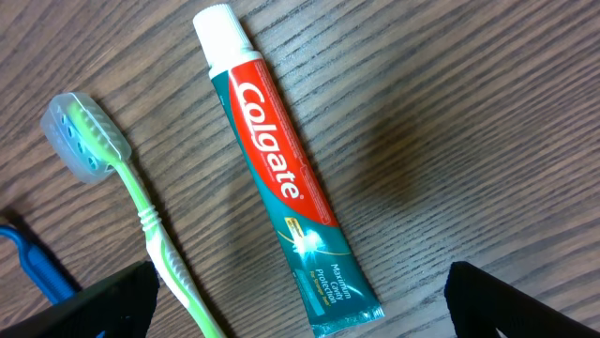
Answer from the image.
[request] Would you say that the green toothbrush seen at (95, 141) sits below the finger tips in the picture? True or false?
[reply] false
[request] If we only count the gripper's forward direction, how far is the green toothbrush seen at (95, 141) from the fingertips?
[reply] 5.0 centimetres
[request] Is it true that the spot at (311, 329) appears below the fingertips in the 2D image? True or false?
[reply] true
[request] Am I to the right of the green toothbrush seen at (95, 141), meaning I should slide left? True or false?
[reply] true
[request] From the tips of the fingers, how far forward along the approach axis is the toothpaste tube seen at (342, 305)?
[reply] 2.5 centimetres
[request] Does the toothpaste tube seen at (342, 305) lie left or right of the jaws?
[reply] right
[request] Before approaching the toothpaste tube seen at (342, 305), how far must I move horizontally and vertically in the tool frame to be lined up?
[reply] right 2.0 centimetres; down 4.0 centimetres
